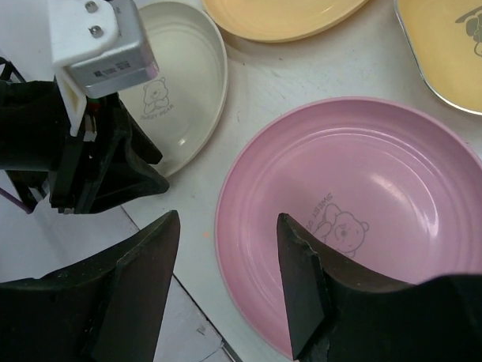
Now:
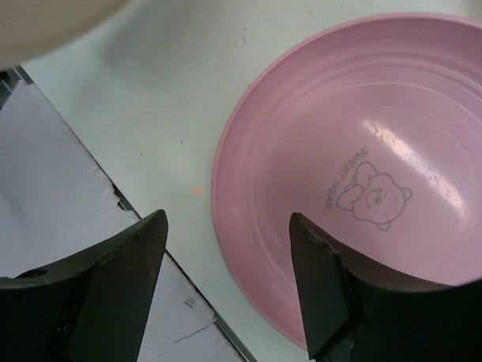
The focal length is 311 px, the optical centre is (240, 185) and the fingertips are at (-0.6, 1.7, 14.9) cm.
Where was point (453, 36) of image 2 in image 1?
[380, 112]
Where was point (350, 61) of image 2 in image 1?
[314, 130]
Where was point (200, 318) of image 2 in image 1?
[210, 343]
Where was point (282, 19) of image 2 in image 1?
[264, 103]
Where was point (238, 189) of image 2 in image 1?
[236, 230]
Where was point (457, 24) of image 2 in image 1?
[383, 104]
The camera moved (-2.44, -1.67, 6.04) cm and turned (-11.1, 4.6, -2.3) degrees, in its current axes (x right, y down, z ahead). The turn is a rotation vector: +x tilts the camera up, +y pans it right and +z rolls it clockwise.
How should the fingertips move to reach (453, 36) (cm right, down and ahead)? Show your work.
In image 1: (380, 112)
Lens distortion: small
Corrected for the turn = (380, 112) rotated by (11.1, -4.6, 2.3) degrees = (363, 54)
Parallax in x = 363 - 453 = -90 px
Pixels from centre = 363 - 240 = 123 px
Depth = (focal length × move right - pixels from centre × move ahead) / parallax = (311 × (-2.44) - 123 × 6.04) / (-90) = (-758.84 - 742.92) / (-90) = -1501.76 / (-90) = 16.7 cm
Right of the camera ≈ 11.7 cm
Down from the camera ≈ -8.1 cm
Offset = (right, down, depth) - fingertips = (11.7, -8.1, 16.7) - (-0.6, 1.7, 14.9) = (12.3, -9.8, 1.8) cm
Would closing now pinch that exact spot? no
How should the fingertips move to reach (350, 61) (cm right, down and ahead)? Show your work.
In image 1: (314, 130)
Lens distortion: small
Corrected for the turn = (314, 130) rotated by (11.1, -4.6, 2.3) degrees = (295, 69)
Parallax in x = 295 - 350 = -55 px
Pixels from centre = 295 - 240 = 55 px
Depth = (focal length × move right - pixels from centre × move ahead) / parallax = (311 × (-2.44) - 55 × 6.04) / (-55) = (-758.84 - 332.2) / (-55) = -1091.04 / (-55) = 19.8 cm
Right of the camera = (x - centre x) × depth / focal length = (350 - 240) × 19.8 / 311 = 7.0 cm
Down from the camera = (y - centre y) × depth / focal length = (61 - 185) × 19.8 / 311 = -7.9 cm
Offset = (right, down, depth) - fingertips = (7.0, -7.9, 19.8) - (-0.6, 1.7, 14.9) = (7.6, -9.6, 4.9) cm
Would closing now pinch that exact spot? no
